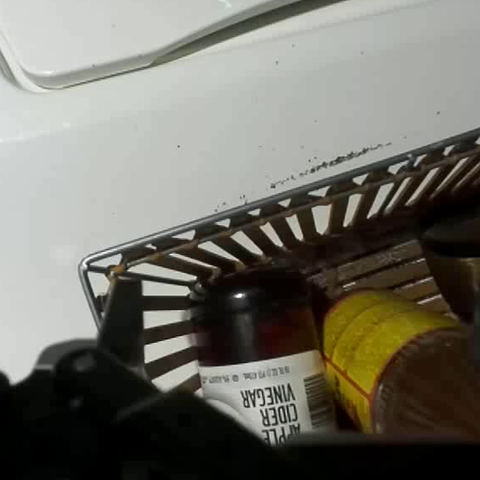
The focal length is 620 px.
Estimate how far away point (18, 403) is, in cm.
11.2
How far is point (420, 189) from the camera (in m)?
0.358
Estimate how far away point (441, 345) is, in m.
0.273
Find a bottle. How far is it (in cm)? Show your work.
Pixel: (256, 337)
Endpoints: (199, 370), (318, 345)
Span in the image = sqrt((318 - 199)^2 + (370 - 345)^2) = 122 px
Physical span ≈ 6.6 cm
Distance from the camera = focal length * physical span / span in the image = 620 * 6.6 / 122 = 33.5 cm
